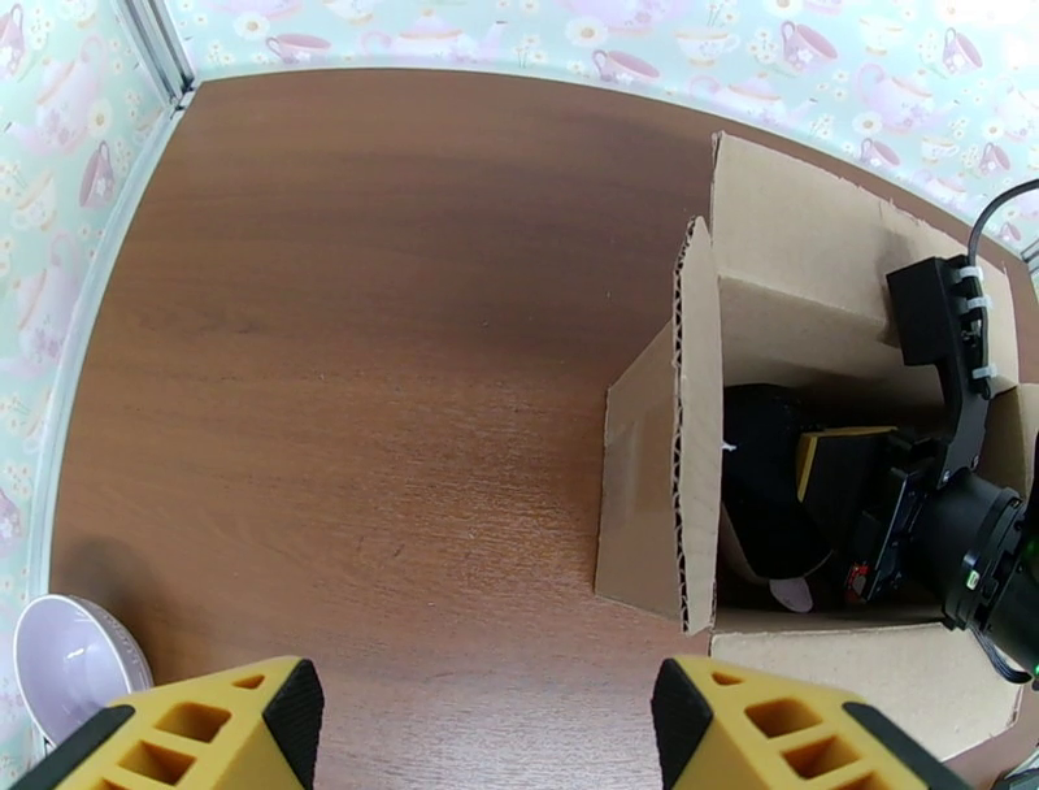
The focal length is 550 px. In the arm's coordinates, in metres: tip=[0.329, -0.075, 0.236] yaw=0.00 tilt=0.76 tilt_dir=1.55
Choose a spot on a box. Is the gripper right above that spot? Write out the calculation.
Box: pixel (781, 291)
Spot straight below the gripper: (487, 598)
Offset right in the image ~ 0.116 m
Offset up in the image ~ 0.121 m
Image right, in the arm's axes = (cos(yaw), sin(yaw)) = (cos(0.00), sin(0.00)) = (1.000, 0.000)
Image up, in the arm's axes = (-sin(yaw), cos(yaw)) = (0.000, 1.000)
Move = offset right * image right + offset up * image up = 0.116 * (1.000, 0.000) + 0.121 * (0.000, 1.000) = (0.116, 0.121) m
Target = tip + move = (0.329, -0.075) + (0.116, 0.121) = (0.445, 0.046) m
Distance to move = sqrt(0.116**2 + 0.121**2) = 0.168 m
Lined up (within 0.02 m)? 0.168 >= 0.02, so no
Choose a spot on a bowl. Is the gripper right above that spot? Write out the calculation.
Bowl: pixel (77, 659)
Spot straight below the gripper: (487, 598)
Offset right in the image ~ -0.283 m
Offset up in the image ~ -0.073 m
Image right, in the arm's axes = (cos(yaw), sin(yaw)) = (cos(0.00), sin(0.00)) = (1.000, 0.000)
Image up, in the arm's axes = (-sin(yaw), cos(yaw)) = (0.000, 1.000)
Move = offset right * image right + offset up * image up = -0.283 * (1.000, 0.000) + (-0.073) * (0.000, 1.000) = (-0.283, -0.073) m
Target = tip + move = (0.329, -0.075) + (-0.283, -0.073) = (0.046, -0.148) m
Distance to move = sqrt((-0.283)**2 + (-0.073)**2) = 0.292 m
Lined up (within 0.02 m)? 0.292 >= 0.02, so no
